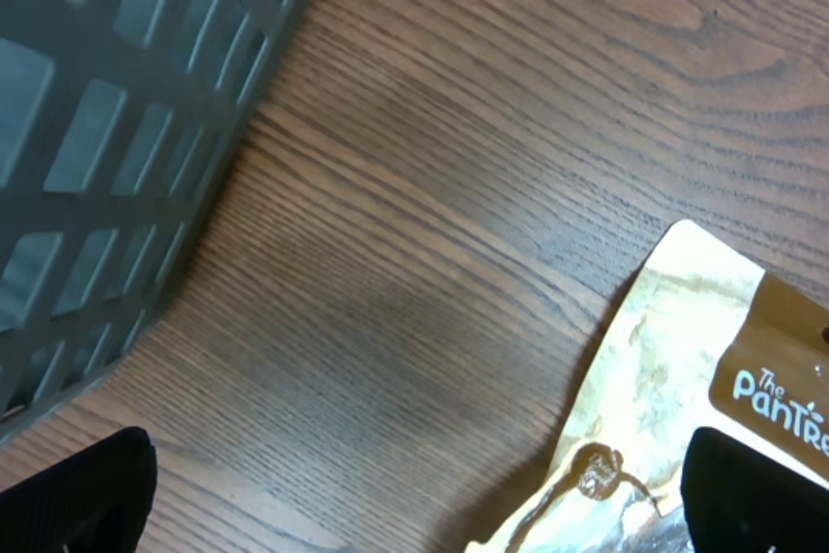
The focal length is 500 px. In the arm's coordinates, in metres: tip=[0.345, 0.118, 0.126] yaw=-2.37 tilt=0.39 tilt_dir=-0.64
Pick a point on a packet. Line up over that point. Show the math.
Packet: pixel (729, 357)
Spot straight below the gripper: (429, 334)
Error right in the image ≈ 0.120 m
Error up in the image ≈ -0.003 m
Image right, in the arm's axes = (cos(yaw), sin(yaw)) = (cos(-2.37), sin(-2.37)) = (-0.717, -0.697)
Image up, in the arm's axes = (-sin(yaw), cos(yaw)) = (0.697, -0.717)
Move = error right · image right + error up · image up = 0.120 · (-0.717, -0.697) + (-0.003) · (0.697, -0.717) = (-0.088, -0.081) m
New position = tip + move = (0.345, 0.118) + (-0.088, -0.081) = (0.257, 0.037) m
Distance to move = √((-0.088)² + (-0.081)²) = 0.120 m
Lined up before the move (within 0.02 m)? 0.120 ≥ 0.02, so no
